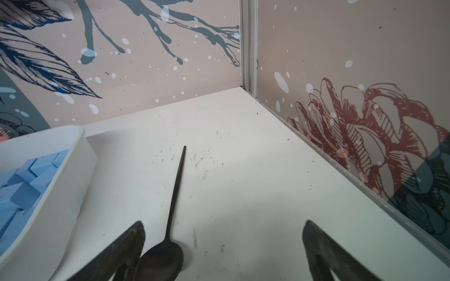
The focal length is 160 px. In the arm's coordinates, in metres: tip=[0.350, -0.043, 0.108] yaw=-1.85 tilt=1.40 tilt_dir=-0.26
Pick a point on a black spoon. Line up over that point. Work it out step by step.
Black spoon: pixel (175, 192)
Where the gripper would land: (231, 280)
Offset right in the picture ≈ -0.078 m
Offset up in the picture ≈ 0.091 m
Picture right, in the arm's axes = (cos(yaw), sin(yaw)) = (cos(-1.85), sin(-1.85)) = (-0.276, -0.961)
Picture up, in the arm's axes = (-sin(yaw), cos(yaw)) = (0.961, -0.276)
Move = offset right × picture right + offset up × picture up = -0.078 × (-0.276, -0.961) + 0.091 × (0.961, -0.276) = (0.109, 0.050) m
Goal = tip + move = (0.350, -0.043) + (0.109, 0.050) = (0.459, 0.007) m
Distance to move = √(0.109² + 0.050²) = 0.120 m
Lined up before the move (within 0.02 m)? 0.120 ≥ 0.02, so no
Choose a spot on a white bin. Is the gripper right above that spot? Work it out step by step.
White bin: pixel (70, 185)
Where the gripper would land: (231, 280)
Offset right in the picture ≈ -0.208 m
Offset up in the picture ≈ 0.084 m
Picture right, in the arm's axes = (cos(yaw), sin(yaw)) = (cos(-1.85), sin(-1.85)) = (-0.276, -0.961)
Picture up, in the arm's axes = (-sin(yaw), cos(yaw)) = (0.961, -0.276)
Move = offset right × picture right + offset up × picture up = -0.208 × (-0.276, -0.961) + 0.084 × (0.961, -0.276) = (0.138, 0.177) m
Goal = tip + move = (0.350, -0.043) + (0.138, 0.177) = (0.488, 0.134) m
Distance to move = √(0.138² + 0.177²) = 0.224 m
Lined up (within 0.02 m)? 0.224 ≥ 0.02, so no
